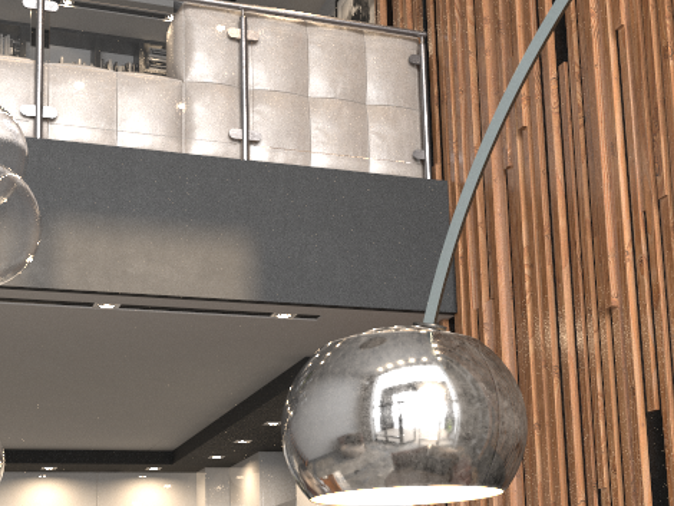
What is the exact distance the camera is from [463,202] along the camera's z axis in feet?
5.29

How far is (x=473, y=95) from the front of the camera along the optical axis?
540cm

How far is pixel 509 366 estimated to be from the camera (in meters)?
4.90

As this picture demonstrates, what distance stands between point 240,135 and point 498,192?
113cm

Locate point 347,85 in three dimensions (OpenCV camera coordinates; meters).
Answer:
(0.05, -0.73, 5.66)

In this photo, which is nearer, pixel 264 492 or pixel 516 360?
pixel 516 360

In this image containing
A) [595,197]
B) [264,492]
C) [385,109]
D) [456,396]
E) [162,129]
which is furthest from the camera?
[264,492]

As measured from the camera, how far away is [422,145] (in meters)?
5.76

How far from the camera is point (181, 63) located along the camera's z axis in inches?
214

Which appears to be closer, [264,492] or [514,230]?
[514,230]

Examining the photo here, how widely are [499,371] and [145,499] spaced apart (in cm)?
827

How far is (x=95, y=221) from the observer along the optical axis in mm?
5030

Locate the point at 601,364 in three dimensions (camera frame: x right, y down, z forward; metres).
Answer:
(0.91, 0.38, 4.24)

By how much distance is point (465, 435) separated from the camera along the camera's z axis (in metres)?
1.48

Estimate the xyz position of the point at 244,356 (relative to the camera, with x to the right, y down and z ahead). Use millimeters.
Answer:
(-447, 506, 6154)

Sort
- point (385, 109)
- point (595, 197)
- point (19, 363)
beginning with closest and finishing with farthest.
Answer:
point (595, 197), point (385, 109), point (19, 363)

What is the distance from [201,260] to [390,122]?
1.13 meters

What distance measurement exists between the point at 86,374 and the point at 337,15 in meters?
3.57

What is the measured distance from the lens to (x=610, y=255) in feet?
13.7

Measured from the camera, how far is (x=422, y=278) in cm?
542

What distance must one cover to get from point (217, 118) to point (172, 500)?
15.9 feet

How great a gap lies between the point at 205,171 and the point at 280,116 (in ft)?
1.54

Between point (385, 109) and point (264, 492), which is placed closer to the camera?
point (385, 109)
